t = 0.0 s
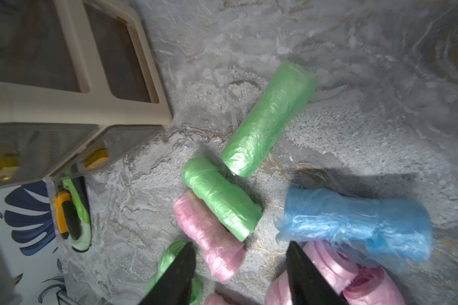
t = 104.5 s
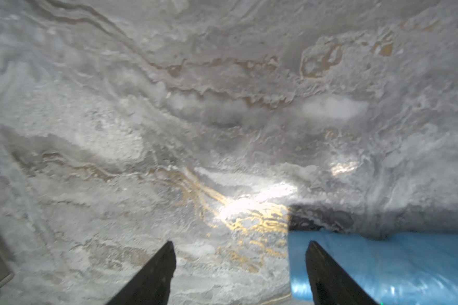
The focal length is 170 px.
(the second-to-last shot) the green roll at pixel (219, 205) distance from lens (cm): 18.7
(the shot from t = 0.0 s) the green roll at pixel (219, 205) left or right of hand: left
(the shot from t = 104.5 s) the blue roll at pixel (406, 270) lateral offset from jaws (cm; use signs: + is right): 8.5
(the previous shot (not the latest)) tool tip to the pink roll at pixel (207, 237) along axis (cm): 7.6
